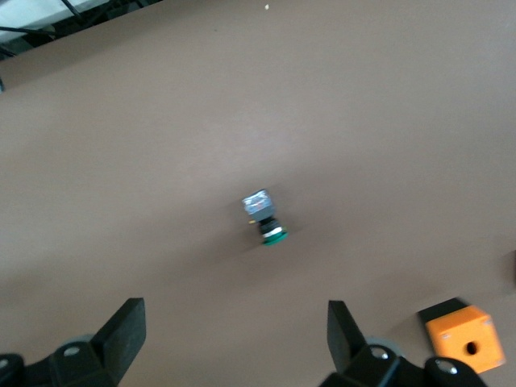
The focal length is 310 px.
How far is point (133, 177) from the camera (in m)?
0.466
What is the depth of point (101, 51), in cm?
44.8
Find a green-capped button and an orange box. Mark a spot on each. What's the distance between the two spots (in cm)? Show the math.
Green-capped button: pixel (264, 220), depth ≈ 45.6 cm
Orange box: pixel (464, 342), depth ≈ 43.7 cm
Offset across the image ≈ 33.0 cm
Depth offset = 45.6 - 43.7 = 1.9 cm
Straight-line distance = √(offset across the image² + depth offset²) = √(33.0² + 1.9²) = 33.1 cm
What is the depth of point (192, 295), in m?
0.485
